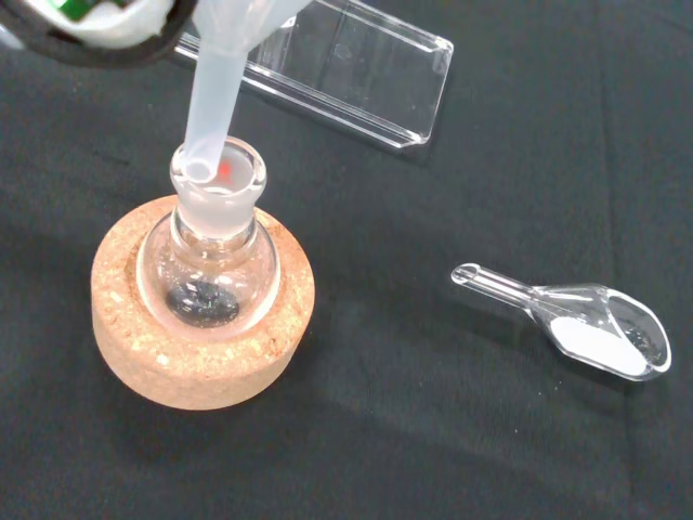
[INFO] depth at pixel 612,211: 37.5 centimetres
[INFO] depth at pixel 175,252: 21.9 centimetres
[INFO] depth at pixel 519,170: 37.1 centimetres
